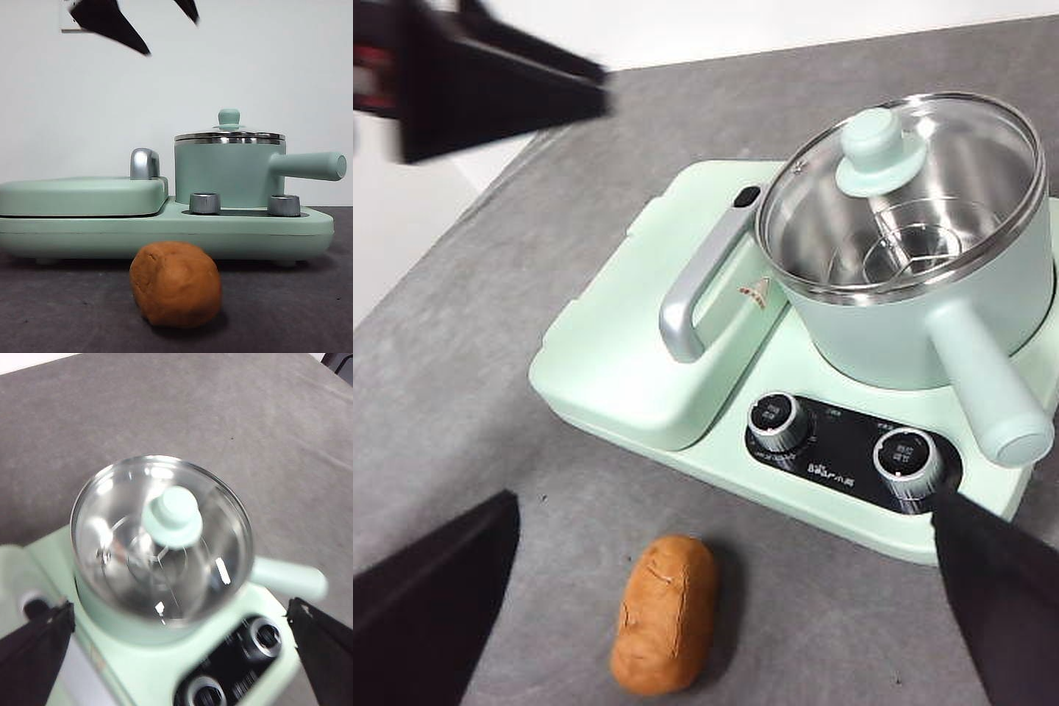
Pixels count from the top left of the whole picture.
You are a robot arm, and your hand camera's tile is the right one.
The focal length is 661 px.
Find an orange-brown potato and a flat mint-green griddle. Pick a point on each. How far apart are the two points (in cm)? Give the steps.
Orange-brown potato: at (664, 614), depth ~ 37.7 cm
Flat mint-green griddle: at (627, 354), depth ~ 46.4 cm
Difference in the image plane ~ 15.1 cm
Depth difference = 46.4 - 37.7 = 8.7 cm
Distance = sqrt(difference in the image plane**2 + depth difference**2) = sqrt(15.1**2 + 8.7**2) = 17.4 cm
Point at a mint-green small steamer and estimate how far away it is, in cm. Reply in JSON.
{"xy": [906, 346], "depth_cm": 35.5}
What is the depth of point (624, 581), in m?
0.46
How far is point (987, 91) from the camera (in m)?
0.62
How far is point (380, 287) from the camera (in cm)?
147.1
